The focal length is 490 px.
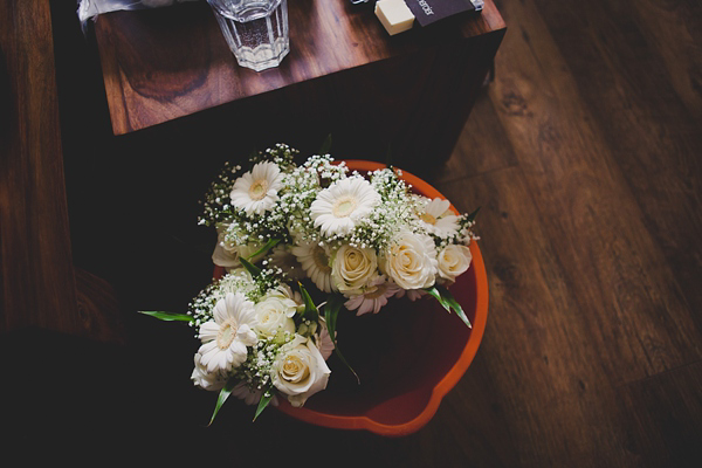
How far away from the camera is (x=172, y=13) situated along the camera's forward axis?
955 mm

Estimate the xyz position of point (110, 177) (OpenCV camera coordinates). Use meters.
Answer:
(-0.68, -0.16, 1.37)

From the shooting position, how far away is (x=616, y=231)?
146 cm

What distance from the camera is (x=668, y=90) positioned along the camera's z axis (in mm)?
1615

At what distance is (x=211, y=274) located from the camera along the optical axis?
1361 millimetres

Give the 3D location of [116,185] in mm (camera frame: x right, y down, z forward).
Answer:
(-642, -133, 1331)

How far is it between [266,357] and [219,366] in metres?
0.07

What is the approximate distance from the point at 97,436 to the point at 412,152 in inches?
43.3

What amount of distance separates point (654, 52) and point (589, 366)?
1.10 metres

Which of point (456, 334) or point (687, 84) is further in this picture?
point (687, 84)

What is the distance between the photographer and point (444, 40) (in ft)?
3.01

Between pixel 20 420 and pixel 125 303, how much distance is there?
0.37 m

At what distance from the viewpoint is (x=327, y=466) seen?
1239mm

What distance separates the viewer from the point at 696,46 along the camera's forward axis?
1.67 m

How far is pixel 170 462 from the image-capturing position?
1.23 meters

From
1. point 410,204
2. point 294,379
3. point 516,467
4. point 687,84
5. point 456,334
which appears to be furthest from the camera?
point 687,84

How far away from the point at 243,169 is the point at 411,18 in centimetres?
47

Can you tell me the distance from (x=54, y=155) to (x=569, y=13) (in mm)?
1648

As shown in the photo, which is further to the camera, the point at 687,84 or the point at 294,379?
the point at 687,84

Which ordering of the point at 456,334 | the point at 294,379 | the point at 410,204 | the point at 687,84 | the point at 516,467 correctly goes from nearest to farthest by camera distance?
the point at 294,379, the point at 410,204, the point at 456,334, the point at 516,467, the point at 687,84

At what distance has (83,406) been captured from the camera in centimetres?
124

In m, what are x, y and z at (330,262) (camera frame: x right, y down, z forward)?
(-0.03, 0.04, 0.74)

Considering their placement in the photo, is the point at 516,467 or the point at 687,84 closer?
the point at 516,467
